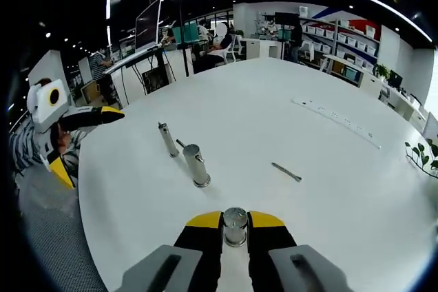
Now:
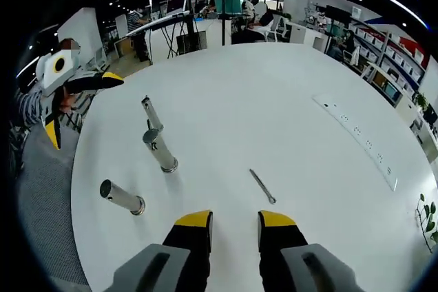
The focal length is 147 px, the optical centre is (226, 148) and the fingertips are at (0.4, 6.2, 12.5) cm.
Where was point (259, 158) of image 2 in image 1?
[272, 152]
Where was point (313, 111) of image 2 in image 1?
[295, 111]
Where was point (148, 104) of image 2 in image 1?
[166, 129]
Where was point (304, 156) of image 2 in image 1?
[304, 143]
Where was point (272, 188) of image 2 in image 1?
[293, 171]
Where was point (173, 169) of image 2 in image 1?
[207, 183]
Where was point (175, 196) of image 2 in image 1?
[219, 203]
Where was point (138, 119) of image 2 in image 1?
[142, 150]
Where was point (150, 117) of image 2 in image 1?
[168, 141]
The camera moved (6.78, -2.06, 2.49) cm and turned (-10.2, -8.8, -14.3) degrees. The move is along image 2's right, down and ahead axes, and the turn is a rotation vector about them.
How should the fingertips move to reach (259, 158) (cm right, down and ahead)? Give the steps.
Same point in image 1: (272, 152)
Lens distortion: small
Without the rotation = (272, 152) rotated by (10.2, 8.8, 14.3) degrees = (299, 140)
Disparity in x = 299 - 259 = 40 px
Pixels from centre = 299 - 226 = 73 px
Depth = (focal length * move right - pixels from centre * move ahead) / disparity = (147 * 6.78 - 73 * 2.49) / 40 = (996.66 - 181.77) / 40 = 814.89 / 40 = 20.4 cm
Right of the camera = (x - centre x) * depth / focal length = (259 - 226) * 20.4 / 147 = 4.6 cm
Down from the camera = (y - centre y) * depth / focal length = (158 - 148) * 20.4 / 147 = 1.4 cm
From the fingertips = (right, down, depth) - fingertips = (4.6, 1.4, 20.4) - (0.4, 6.2, 12.5) = (4.2, -4.8, 7.9) cm
If I closed now, would that point be between the fingertips? no
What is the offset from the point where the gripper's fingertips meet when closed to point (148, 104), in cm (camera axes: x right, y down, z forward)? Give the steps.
Same point in image 1: (166, 129)
Lens distortion: too large to triangulate
Depth ≈ 18.0 cm
Right of the camera ≈ -11.2 cm
Down from the camera ≈ -6.2 cm
From the fingertips = (right, down, depth) - fingertips = (-11.2, -6.2, 18.0) - (0.4, 6.2, 12.5) = (-11.6, -12.4, 5.5) cm
If I closed now, would that point be between the fingertips? no
